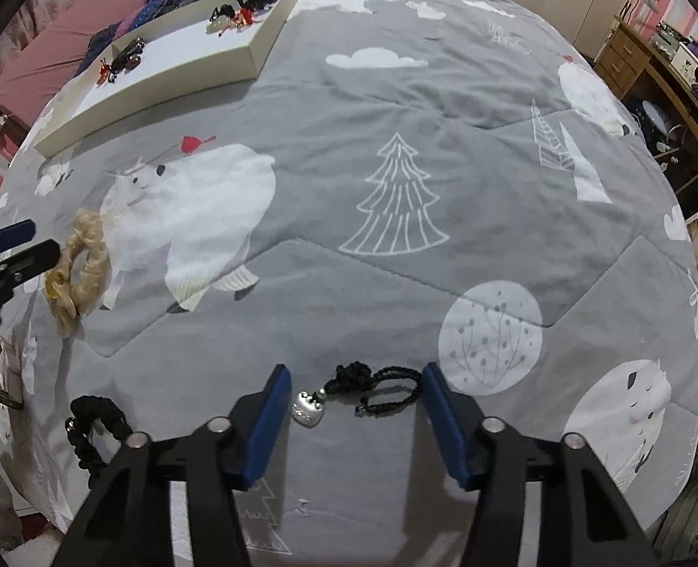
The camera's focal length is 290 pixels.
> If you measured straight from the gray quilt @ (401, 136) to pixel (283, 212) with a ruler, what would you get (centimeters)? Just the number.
8.6
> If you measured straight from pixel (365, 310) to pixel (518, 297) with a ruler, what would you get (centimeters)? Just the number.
7.9
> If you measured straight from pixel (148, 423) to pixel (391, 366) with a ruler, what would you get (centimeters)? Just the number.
13.6
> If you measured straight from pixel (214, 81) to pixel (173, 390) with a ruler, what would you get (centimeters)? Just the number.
23.0
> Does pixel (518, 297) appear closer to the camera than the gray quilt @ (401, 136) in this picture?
yes
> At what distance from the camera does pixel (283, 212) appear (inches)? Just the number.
5.9
